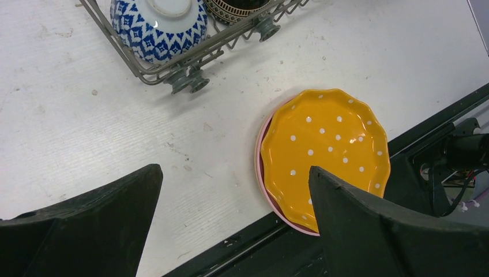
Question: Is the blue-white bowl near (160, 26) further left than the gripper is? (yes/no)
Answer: yes

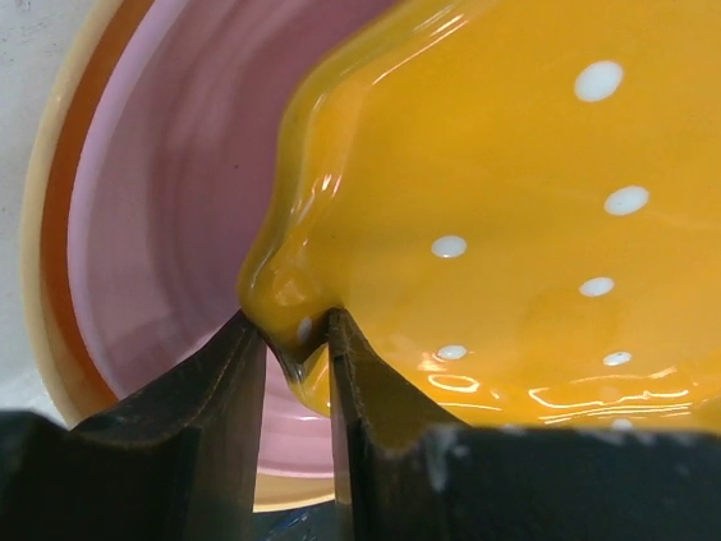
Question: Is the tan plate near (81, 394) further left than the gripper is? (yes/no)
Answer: yes

